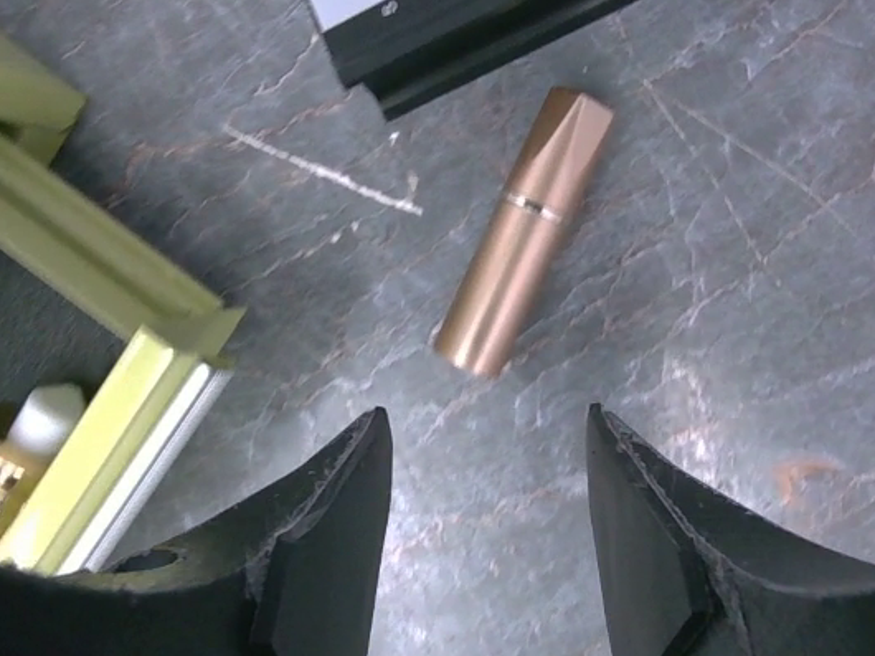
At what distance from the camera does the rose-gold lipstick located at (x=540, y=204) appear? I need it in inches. Depth: 7.5 in.
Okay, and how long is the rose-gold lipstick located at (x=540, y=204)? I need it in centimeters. Somewhere around 8.0 cm.
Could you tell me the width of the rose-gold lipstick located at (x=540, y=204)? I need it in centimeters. The rose-gold lipstick located at (x=540, y=204): about 2.0 cm.
